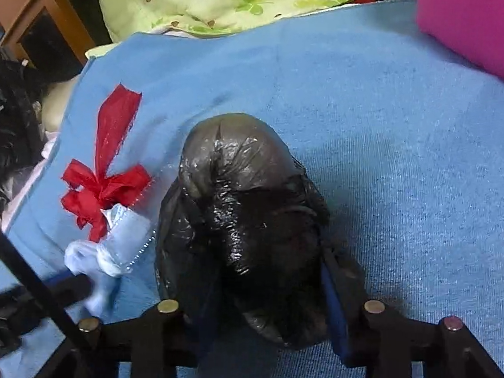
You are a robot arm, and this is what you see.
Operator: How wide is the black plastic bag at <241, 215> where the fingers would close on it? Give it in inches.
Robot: ~2.9 in
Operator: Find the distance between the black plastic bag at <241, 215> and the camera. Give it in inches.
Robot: ~4.3 in
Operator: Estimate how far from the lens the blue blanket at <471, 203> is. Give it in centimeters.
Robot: ~12.4 cm
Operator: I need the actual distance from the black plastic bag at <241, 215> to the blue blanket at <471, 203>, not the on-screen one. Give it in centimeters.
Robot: ~12.9 cm
